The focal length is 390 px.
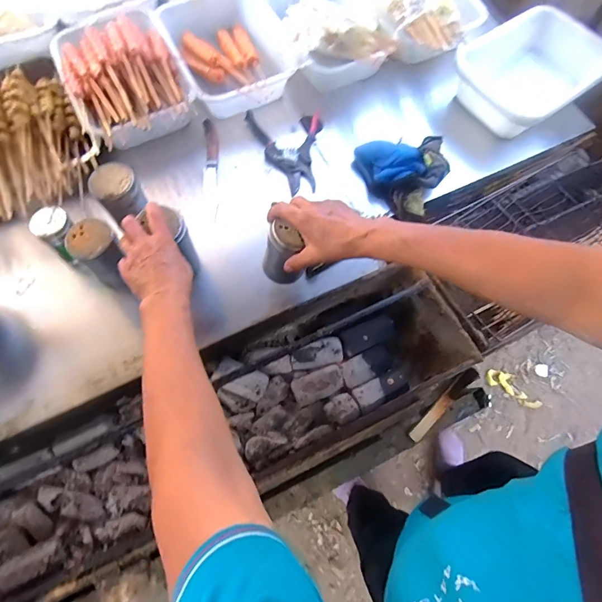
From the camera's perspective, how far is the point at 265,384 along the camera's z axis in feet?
2.009

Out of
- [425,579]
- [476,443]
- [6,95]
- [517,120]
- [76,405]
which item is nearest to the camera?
[425,579]

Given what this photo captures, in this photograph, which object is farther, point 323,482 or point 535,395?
point 535,395

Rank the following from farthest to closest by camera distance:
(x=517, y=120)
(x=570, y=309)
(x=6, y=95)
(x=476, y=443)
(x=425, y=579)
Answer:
(x=476, y=443) > (x=517, y=120) > (x=6, y=95) > (x=570, y=309) > (x=425, y=579)

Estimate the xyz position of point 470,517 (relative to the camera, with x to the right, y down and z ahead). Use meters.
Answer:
(0.138, 0.176, 0.318)

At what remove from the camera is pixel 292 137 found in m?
0.740

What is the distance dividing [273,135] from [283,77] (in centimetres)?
10.7

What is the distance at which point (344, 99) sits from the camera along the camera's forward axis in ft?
2.885

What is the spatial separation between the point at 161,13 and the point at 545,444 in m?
1.577

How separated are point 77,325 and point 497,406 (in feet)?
4.293

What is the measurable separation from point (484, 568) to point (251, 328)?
443mm

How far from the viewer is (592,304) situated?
321 millimetres

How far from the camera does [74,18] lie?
73.4cm

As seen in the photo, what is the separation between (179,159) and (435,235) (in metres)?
0.558

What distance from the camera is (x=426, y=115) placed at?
2.845 ft

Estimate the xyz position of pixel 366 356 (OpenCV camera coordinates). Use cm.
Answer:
(10.5, 8.9, 62.5)

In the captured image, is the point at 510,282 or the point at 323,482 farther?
the point at 323,482

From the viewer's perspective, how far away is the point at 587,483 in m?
0.256

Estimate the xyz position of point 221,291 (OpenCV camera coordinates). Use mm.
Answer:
(-132, -15, 654)

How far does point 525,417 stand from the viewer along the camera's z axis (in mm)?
1338

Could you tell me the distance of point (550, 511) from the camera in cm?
25.3

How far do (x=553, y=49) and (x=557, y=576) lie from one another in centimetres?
96.7
